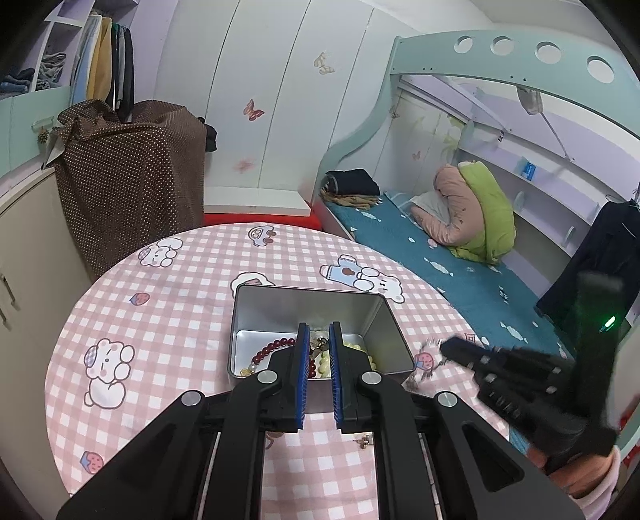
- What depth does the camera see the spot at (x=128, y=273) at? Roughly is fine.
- approx. 26cm
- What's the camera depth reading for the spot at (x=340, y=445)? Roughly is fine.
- approx. 17cm
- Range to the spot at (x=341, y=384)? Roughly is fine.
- approx. 8cm
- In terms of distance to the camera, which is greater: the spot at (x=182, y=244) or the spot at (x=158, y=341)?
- the spot at (x=182, y=244)
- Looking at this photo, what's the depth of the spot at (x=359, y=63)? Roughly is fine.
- approx. 116cm
